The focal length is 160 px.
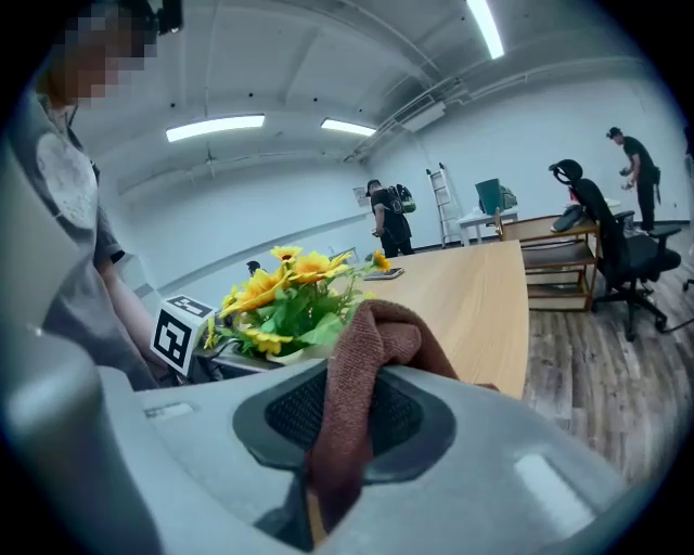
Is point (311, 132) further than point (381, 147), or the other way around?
point (381, 147)

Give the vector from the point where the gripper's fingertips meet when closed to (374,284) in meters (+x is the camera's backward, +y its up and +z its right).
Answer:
(-0.468, 0.031, 0.097)

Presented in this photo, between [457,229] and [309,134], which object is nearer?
[309,134]

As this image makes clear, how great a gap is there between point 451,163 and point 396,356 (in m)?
4.332

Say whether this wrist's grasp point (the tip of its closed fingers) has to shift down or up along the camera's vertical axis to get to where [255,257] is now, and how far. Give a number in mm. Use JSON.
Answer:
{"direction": "up", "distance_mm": 465}

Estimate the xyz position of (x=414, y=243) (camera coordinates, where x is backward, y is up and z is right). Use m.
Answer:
(-4.356, 0.988, 1.845)

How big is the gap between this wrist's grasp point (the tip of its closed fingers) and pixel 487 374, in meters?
0.160

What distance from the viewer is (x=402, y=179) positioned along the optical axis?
382.2 cm

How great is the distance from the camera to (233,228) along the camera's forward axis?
264.3 centimetres

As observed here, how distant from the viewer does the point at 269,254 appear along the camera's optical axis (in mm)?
3079

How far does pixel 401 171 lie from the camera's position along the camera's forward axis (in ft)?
12.298

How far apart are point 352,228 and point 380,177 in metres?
1.823

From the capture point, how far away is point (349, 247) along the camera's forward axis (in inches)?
161.94

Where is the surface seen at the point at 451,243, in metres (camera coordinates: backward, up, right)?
(-3.607, 0.869, 2.533)

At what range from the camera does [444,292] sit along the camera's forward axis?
13.01 inches

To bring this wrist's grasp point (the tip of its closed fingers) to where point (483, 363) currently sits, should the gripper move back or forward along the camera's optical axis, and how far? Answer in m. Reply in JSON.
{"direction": "forward", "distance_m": 0.034}

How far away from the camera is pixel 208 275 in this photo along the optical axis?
245.2cm

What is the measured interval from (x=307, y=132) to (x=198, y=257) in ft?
10.437

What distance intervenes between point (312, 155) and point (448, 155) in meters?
3.049

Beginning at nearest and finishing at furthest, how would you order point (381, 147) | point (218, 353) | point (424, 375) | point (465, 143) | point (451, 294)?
point (424, 375) < point (218, 353) < point (451, 294) < point (465, 143) < point (381, 147)

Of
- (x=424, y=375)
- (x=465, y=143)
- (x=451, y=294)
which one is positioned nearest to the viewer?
(x=424, y=375)

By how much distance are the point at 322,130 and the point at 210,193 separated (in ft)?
8.371

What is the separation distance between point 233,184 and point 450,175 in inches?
179.93

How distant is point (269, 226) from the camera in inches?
118.88

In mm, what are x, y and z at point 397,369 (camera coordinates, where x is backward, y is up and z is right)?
(-87, -53, 28)

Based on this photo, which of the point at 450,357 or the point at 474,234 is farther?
the point at 474,234

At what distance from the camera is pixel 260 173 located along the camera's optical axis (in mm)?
2831
